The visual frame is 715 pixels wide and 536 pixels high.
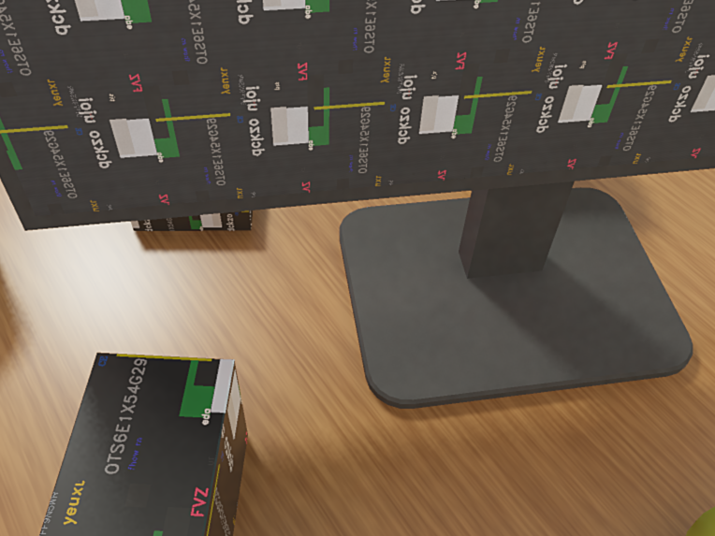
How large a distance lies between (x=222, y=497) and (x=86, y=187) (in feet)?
0.568

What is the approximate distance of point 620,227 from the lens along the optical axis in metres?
0.549

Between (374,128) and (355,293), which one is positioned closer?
(374,128)

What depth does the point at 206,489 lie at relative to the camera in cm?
33.2

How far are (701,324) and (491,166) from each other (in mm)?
209

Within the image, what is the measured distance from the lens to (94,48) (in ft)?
1.052

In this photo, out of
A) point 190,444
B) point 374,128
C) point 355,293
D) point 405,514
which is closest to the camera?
point 190,444

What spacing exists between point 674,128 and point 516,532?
0.804 feet

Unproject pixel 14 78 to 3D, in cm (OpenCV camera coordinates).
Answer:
(-15.2, -8.4, 32.6)

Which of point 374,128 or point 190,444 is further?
point 374,128

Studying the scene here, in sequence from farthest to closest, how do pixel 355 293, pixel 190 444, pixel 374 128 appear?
pixel 355 293 > pixel 374 128 > pixel 190 444

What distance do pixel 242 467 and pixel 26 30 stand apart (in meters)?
0.257

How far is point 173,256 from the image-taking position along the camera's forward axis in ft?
1.738

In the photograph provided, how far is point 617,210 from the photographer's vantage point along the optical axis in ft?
1.837

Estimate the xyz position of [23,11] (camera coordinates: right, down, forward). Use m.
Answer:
(-0.138, -0.106, 0.303)

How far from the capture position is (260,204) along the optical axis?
1.350ft

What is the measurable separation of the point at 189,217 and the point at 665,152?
1.056 feet

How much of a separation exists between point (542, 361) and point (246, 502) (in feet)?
0.669

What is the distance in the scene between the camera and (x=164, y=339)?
485 millimetres

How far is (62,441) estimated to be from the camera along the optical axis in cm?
43.6

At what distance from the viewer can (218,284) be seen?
1.689 ft

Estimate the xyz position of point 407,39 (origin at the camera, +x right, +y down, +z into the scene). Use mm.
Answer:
(23, -107, 343)
